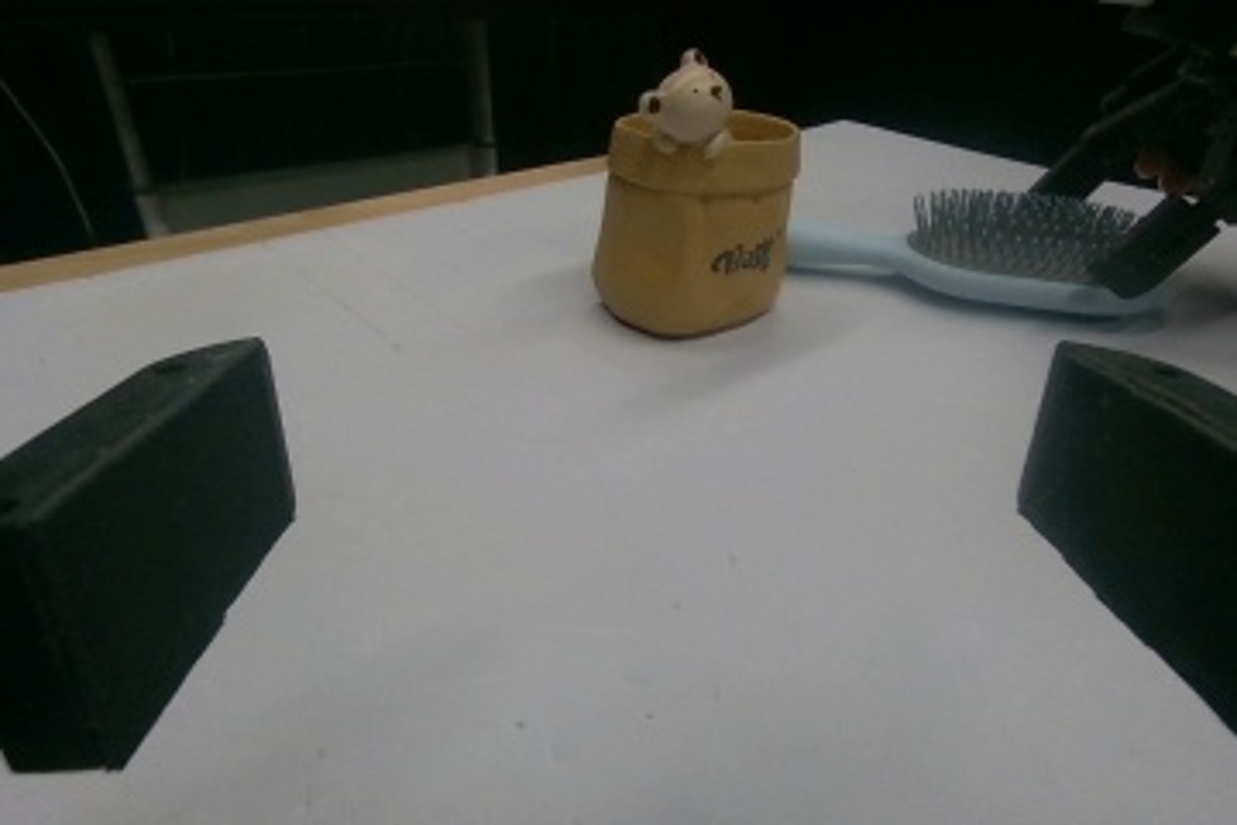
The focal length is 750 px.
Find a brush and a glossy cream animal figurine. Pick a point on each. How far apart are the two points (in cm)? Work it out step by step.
Brush: pixel (1001, 249), depth ~ 34.1 cm
Glossy cream animal figurine: pixel (685, 108), depth ~ 25.5 cm
Gap across the image ~ 15.6 cm
Depth gap = 34.1 - 25.5 = 8.6 cm
Distance = sqrt(gap across the image**2 + depth gap**2) = sqrt(15.6**2 + 8.6**2) = 17.8 cm
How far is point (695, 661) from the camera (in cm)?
17.2
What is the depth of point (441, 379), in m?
0.276
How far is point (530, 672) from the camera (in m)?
0.168
